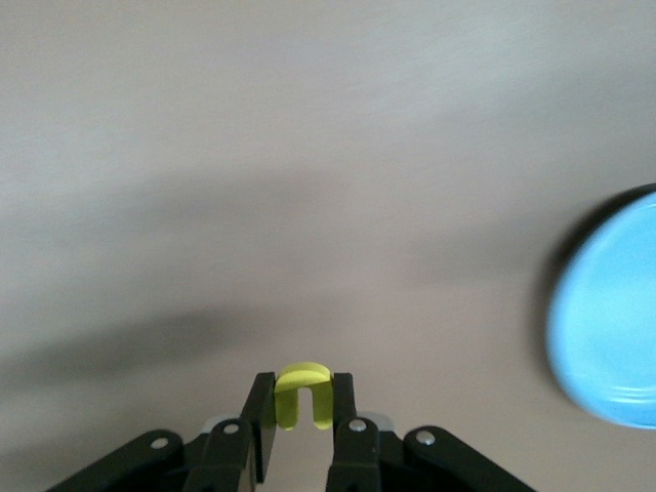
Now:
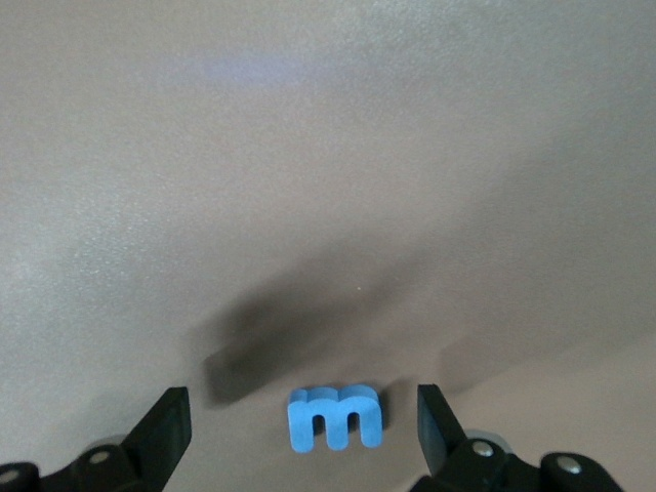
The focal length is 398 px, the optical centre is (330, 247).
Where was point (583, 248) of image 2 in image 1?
[304, 462]
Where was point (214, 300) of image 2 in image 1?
[133, 432]
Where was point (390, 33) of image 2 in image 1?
[245, 361]
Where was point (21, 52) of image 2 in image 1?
[86, 317]
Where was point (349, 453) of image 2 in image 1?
out of view
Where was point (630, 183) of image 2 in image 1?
[330, 444]
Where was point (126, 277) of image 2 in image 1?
[96, 411]
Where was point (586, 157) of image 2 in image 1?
[314, 429]
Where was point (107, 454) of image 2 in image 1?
on the gripper
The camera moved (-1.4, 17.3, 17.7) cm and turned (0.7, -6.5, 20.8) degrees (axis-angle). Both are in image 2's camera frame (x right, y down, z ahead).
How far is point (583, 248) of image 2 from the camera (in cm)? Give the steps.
Same point in image 1: (304, 462)
Lens distortion: small
Without the rotation = (304, 462) rotated by (-0.7, 6.5, -20.8) degrees = (428, 457)
Shift in y = 457 - 248 = 209 px
Pixels from centre = 457 - 247 = 210 px
Depth = (focal length * move down - pixels from centre * move ahead) / shift = (398 * 17.3 - 210 * 17.7) / 209 = (6885.4 - 3717) / 209 = 3168.4 / 209 = 15.2 cm
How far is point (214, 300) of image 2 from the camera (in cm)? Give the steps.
Same point in image 1: (133, 432)
Lens distortion: small
Without the rotation = (133, 432) rotated by (-0.7, 6.5, -20.8) degrees = (260, 479)
Shift in y = 479 - 300 = 179 px
Pixels from centre = 479 - 247 = 232 px
Depth = (focal length * move down - pixels from centre * move ahead) / shift = (398 * 17.3 - 232 * 17.7) / 179 = (6885.4 - 4106.4) / 179 = 2779 / 179 = 15.5 cm
